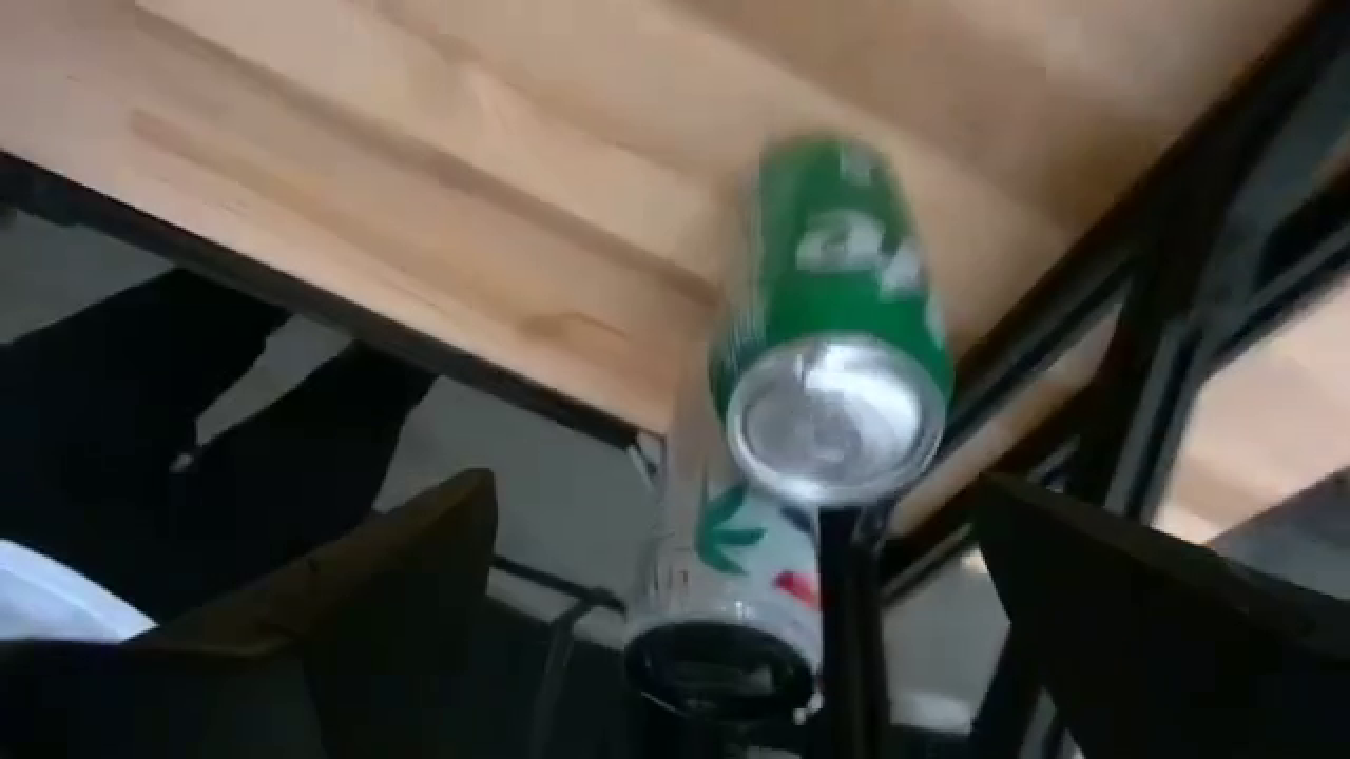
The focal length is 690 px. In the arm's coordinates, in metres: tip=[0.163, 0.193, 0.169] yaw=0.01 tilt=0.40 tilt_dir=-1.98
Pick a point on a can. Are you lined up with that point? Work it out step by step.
Can: at (827, 357)
Where the gripper would land: (806, 103)
Gap right in the picture ~ 0.013 m
Gap up in the picture ~ -0.018 m
Picture right, in the arm's axes = (cos(yaw), sin(yaw)) = (cos(0.01), sin(0.01)) = (1.000, 0.010)
Picture up, in the arm's axes = (-sin(yaw), cos(yaw)) = (-0.010, 1.000)
Move = gap right * picture right + gap up * picture up = 0.013 * (1.000, 0.010) + (-0.018) * (-0.010, 1.000) = (0.013, -0.018) m
Target = tip + move = (0.163, 0.193) + (0.013, -0.018) = (0.176, 0.175) m
Length of the move = sqrt(0.013**2 + (-0.018)**2) = 0.022 m
Lined up (within 0.02 m)? 0.022 >= 0.02, so no
